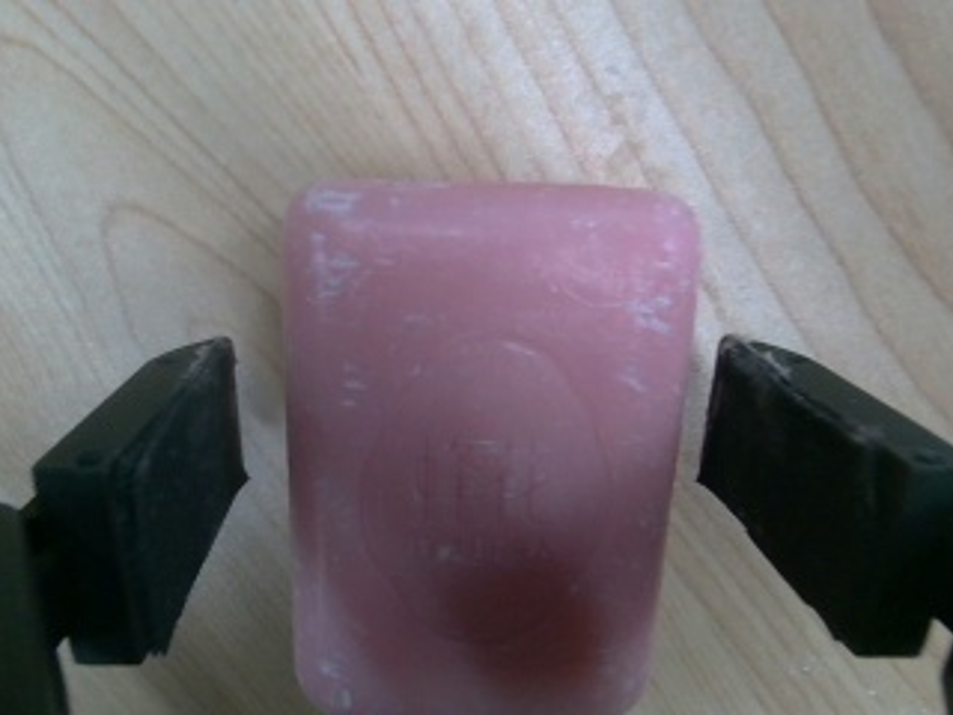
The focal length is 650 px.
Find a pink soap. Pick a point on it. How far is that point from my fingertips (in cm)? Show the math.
Where the fingertips would meet: at (487, 394), depth ≈ 11.2 cm
Pink soap: at (486, 308), depth ≈ 6.4 cm
Forward = object depth - fingertip depth = 6.4 - 11.2 = -4.8 cm
Right of the fingertips ≈ -0.4 cm
Down from the fingertips ≈ -1.1 cm
Total distance = √(forward² + right² + down²) = √((-4.8)² + (-0.4)² + (-1.1)²) = 4.9 cm
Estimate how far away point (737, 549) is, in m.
0.115
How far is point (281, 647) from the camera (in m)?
0.119
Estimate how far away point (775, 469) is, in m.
0.077
